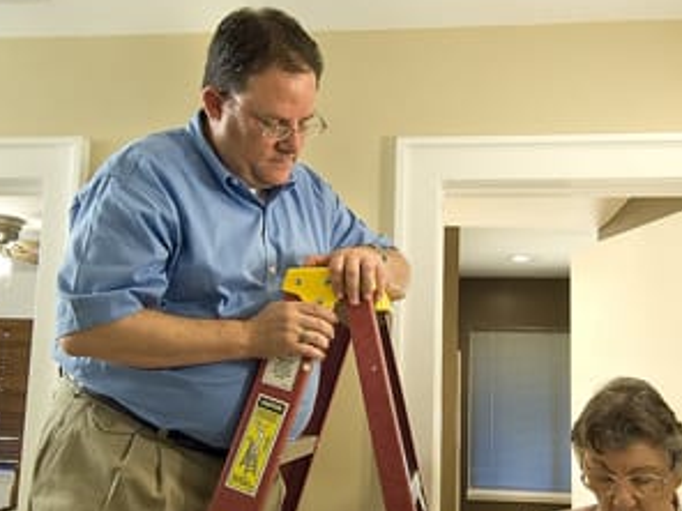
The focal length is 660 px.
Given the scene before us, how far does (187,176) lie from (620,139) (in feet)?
3.46

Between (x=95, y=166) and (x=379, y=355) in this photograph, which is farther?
(x=95, y=166)

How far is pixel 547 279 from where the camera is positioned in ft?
18.4

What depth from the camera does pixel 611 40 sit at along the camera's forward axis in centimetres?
168

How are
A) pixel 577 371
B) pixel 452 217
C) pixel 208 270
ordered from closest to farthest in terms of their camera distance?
1. pixel 208 270
2. pixel 577 371
3. pixel 452 217

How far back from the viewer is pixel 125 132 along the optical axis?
180 cm

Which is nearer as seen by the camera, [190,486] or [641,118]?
[190,486]

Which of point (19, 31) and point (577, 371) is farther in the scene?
point (577, 371)

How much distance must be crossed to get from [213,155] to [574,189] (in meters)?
0.95

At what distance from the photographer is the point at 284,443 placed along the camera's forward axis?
0.95 m

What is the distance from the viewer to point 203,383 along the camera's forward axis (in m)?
1.04

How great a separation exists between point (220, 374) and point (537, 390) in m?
4.94

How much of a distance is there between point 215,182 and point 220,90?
0.16m

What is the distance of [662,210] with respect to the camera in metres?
2.65

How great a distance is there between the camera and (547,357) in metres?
5.52

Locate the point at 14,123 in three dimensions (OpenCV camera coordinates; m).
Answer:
(-0.88, -0.35, 1.85)

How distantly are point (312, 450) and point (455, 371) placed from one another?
275 cm

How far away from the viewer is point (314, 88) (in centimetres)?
115

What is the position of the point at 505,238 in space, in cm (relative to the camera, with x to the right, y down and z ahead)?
(110, -10, 438)

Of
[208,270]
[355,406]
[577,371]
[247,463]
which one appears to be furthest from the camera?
[577,371]

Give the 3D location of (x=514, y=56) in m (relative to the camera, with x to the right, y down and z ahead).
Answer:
(0.44, -0.50, 1.70)

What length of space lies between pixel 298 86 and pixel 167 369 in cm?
51

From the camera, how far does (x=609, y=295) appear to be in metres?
2.45
